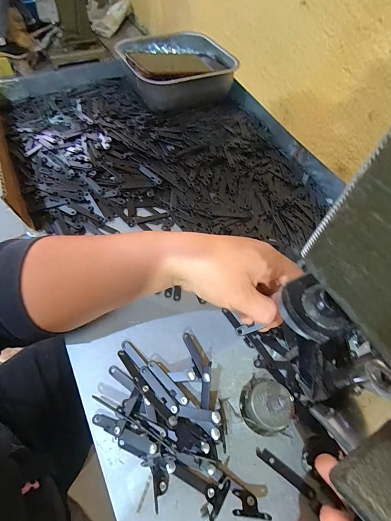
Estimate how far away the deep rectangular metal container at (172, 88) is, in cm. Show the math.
Opposite edges: (128, 78), (238, 60)
Actual size ≈ 19.4 cm
Size in the image = √((238 - 128)² + (78 - 60)²) = 111 px
Focal length ≈ 280 px
Depth = focal length × actual size / size in the image = 280 × 19.4 / 111 = 48.9 cm
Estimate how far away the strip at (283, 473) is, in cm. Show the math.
Opposite edges: (257, 448), (316, 498)
Actual size ≈ 6.6 cm
Size in the image = √((316 - 257)² + (498 - 448)²) = 77 px
Depth = focal length × actual size / size in the image = 280 × 6.6 / 77 = 24.0 cm
